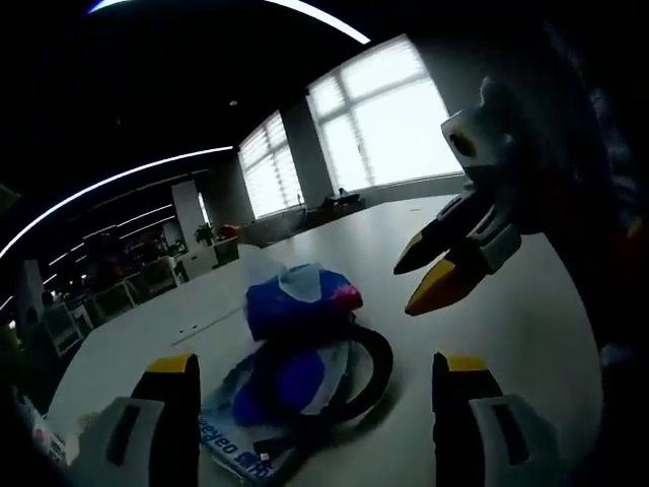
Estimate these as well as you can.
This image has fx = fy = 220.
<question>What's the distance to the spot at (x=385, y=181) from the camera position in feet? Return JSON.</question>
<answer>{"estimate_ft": 7.6}</answer>
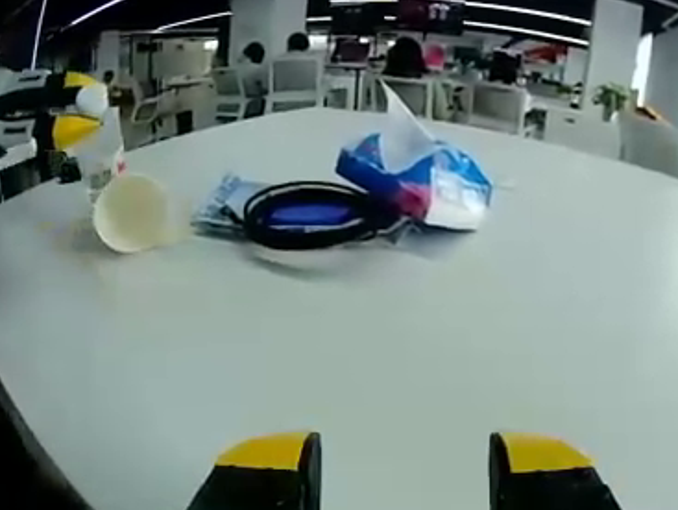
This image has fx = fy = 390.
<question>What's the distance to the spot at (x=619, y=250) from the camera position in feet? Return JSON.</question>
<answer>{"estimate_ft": 1.2}</answer>
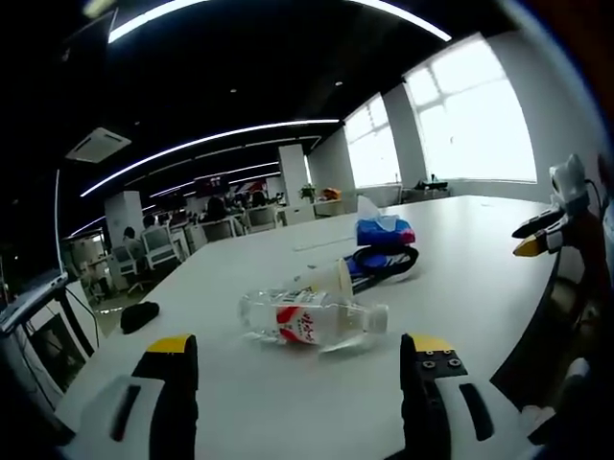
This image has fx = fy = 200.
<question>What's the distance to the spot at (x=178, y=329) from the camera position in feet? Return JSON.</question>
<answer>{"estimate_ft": 0.9}</answer>
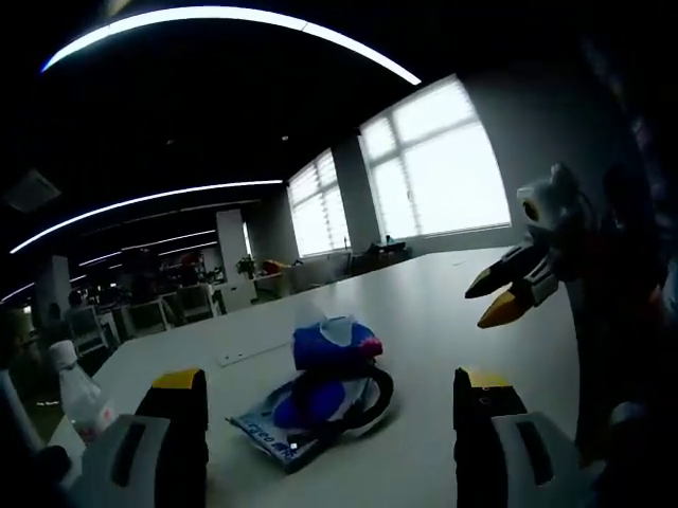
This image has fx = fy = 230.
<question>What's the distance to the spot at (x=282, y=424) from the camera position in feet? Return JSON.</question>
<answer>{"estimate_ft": 0.7}</answer>
